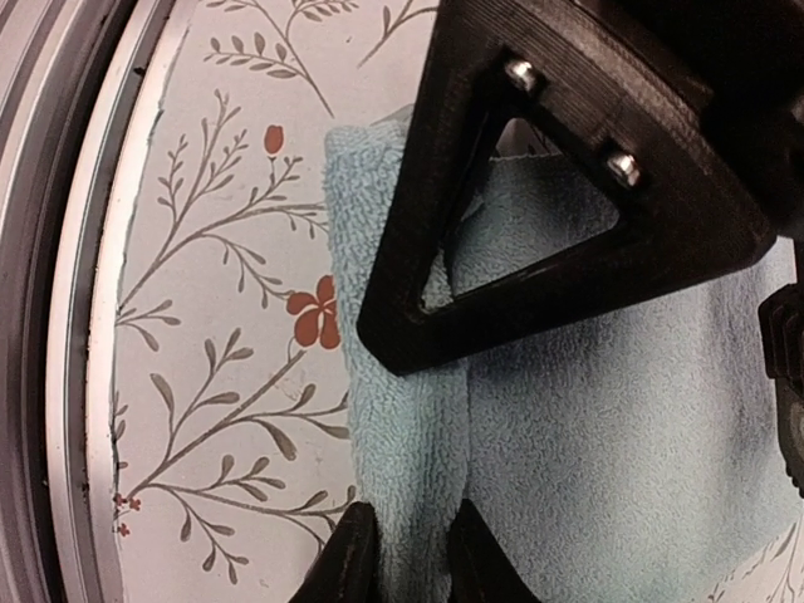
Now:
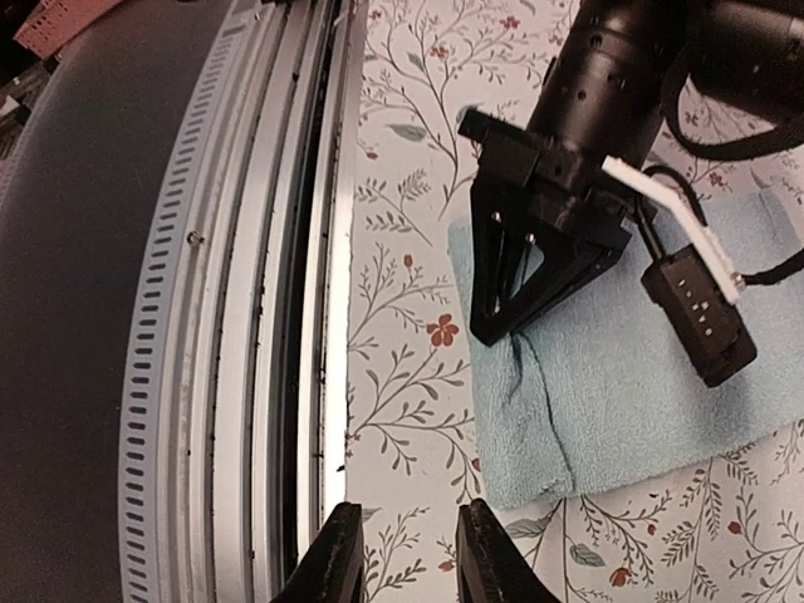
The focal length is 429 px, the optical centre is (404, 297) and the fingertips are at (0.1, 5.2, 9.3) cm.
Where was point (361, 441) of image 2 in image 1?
[142, 512]
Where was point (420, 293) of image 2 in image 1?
[285, 216]
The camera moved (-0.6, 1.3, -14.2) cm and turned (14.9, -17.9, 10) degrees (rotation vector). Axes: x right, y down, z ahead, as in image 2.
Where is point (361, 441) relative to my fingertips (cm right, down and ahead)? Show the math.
In image 1: (142, 512)
Lens distortion: too large to triangulate
Depth ≈ 23.3 cm
Right of the camera ≈ -2.4 cm
Down from the camera ≈ 8.2 cm
From the fingertips = (right, down, depth) − fingertips = (-2.4, 8.2, 23.3) − (0.1, 5.2, 9.3) = (-2.5, 3.0, 14.0) cm
Between the fingers? no
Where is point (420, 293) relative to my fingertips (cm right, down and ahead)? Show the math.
In image 1: (285, 216)
Lens distortion: small
With the camera's turn undone = (285, 216) rotated by (-14.9, 17.9, -10) degrees = (421, 339)
Parallax in y = 339 − 293 = 46 px
Pixels from centre = 339 − 297 = 42 px
Depth = (focal length × move down − pixels from centre × move ahead) / parallax = (429 × 1.3 − 42 × (-14.2)) / 46 = (557.7 − (-596.4)) / 46 = 1154.1 / 46 = 25.1 cm
Right of the camera = (x − centre x) × depth / focal length = (420 − 404) × 25.1 / 429 = 0.9 cm
Down from the camera = (y − centre y) × depth / focal length = (293 − 297) × 25.1 / 429 = -0.2 cm
From the fingertips = (right, down, depth) − fingertips = (0.9, -0.2, 25.1) − (0.1, 5.2, 9.3) = (0.8, -5.4, 15.8) cm
Between the fingers? no
